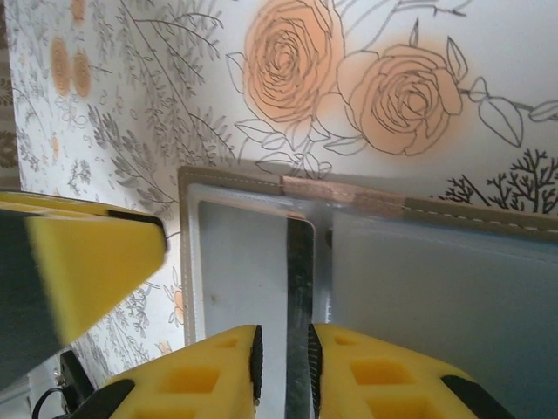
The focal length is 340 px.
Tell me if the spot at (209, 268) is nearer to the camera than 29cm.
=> yes
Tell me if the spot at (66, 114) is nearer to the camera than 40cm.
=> yes
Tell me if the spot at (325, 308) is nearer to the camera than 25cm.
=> yes
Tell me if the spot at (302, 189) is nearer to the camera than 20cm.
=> yes
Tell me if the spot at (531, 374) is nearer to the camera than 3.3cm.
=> no
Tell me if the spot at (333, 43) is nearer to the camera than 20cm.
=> yes
